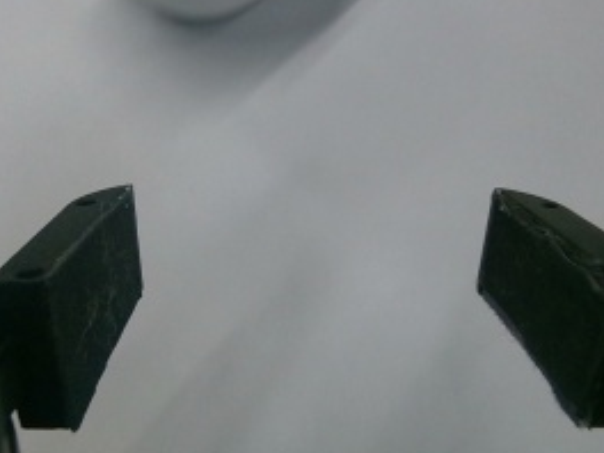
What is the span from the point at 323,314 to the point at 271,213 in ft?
0.145

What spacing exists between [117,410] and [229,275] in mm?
59

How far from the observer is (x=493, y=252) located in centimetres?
10.7

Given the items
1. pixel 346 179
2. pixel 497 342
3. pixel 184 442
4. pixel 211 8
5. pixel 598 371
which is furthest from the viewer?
pixel 211 8

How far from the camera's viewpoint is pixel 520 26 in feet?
0.816

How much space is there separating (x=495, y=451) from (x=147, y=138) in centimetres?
17.4

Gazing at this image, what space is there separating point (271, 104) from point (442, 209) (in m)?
0.085

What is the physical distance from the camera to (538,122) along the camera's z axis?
0.227 m

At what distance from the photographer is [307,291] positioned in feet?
0.601

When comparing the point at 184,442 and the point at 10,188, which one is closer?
the point at 184,442

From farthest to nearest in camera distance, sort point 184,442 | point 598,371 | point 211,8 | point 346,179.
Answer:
point 211,8
point 346,179
point 184,442
point 598,371

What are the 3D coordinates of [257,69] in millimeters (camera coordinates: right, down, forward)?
(-20, -70, 222)

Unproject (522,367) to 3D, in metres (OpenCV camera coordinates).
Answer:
(0.079, 0.050, 0.180)

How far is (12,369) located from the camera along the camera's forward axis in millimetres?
73

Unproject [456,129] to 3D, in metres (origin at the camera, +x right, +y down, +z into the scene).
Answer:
(0.067, -0.042, 0.220)

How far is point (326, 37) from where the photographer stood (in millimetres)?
233

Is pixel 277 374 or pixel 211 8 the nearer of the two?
pixel 277 374

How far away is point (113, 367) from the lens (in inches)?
6.48

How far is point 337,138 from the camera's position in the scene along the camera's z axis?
0.696ft

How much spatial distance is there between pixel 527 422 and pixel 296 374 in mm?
81

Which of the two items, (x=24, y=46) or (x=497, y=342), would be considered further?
(x=24, y=46)

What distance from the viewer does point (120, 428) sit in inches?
6.20

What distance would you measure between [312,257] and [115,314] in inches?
4.03
